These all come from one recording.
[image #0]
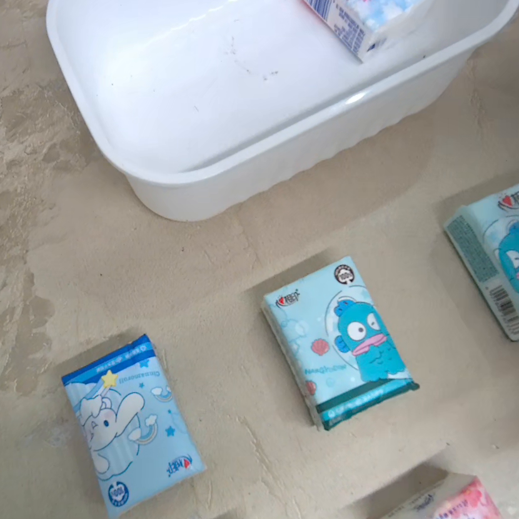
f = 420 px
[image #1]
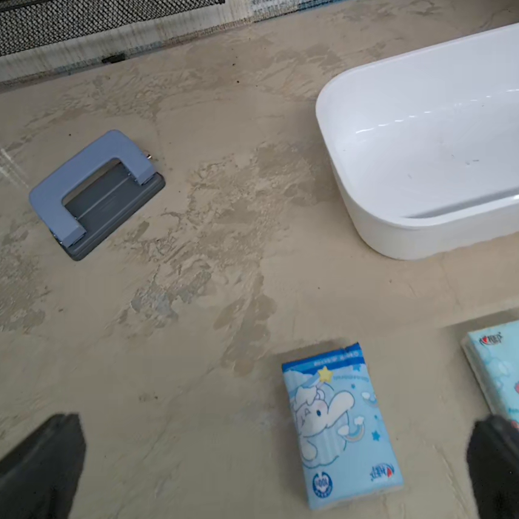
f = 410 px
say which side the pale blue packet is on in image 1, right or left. right
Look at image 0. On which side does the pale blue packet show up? left
